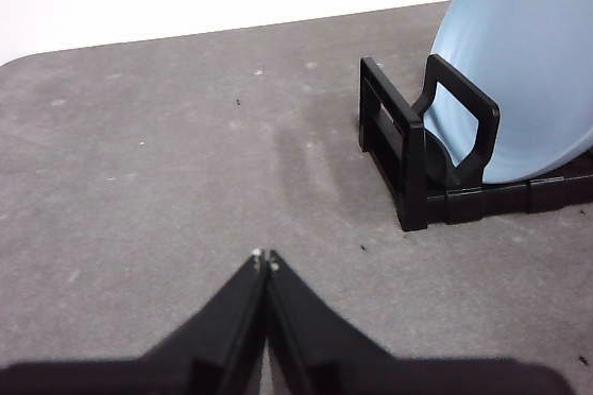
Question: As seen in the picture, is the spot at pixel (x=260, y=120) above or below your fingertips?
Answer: above

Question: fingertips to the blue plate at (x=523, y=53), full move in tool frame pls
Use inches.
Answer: right 7.3 inches, up 1.1 inches, forward 9.4 inches

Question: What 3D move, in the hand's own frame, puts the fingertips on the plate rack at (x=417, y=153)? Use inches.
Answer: right 3.6 inches, down 0.8 inches, forward 6.3 inches

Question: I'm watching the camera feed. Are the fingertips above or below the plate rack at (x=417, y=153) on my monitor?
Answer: below

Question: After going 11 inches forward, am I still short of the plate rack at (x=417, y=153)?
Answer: no

